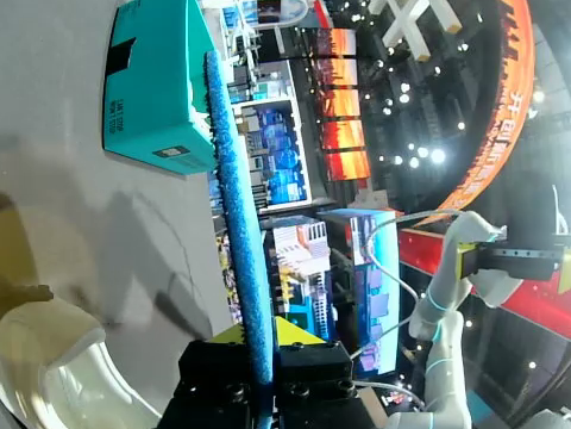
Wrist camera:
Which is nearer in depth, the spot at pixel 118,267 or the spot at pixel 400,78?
the spot at pixel 118,267
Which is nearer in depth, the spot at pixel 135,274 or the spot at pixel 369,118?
the spot at pixel 135,274
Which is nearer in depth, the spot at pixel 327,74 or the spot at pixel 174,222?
the spot at pixel 174,222
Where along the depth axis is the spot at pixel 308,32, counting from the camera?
18.7 feet
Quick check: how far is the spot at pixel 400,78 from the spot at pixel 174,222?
20.4 feet
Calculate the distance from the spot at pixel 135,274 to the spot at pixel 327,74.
22.9 feet
